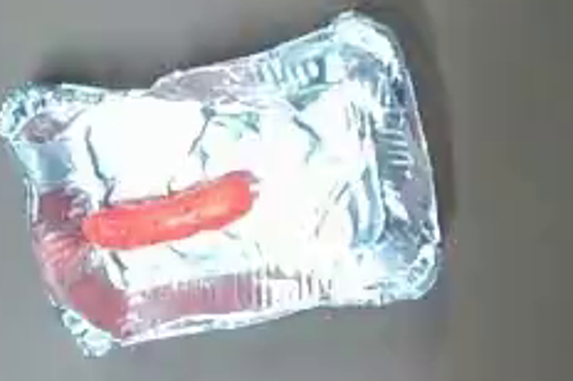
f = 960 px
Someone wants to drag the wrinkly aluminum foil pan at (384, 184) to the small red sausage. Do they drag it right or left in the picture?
left

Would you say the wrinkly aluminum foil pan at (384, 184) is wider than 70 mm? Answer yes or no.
yes

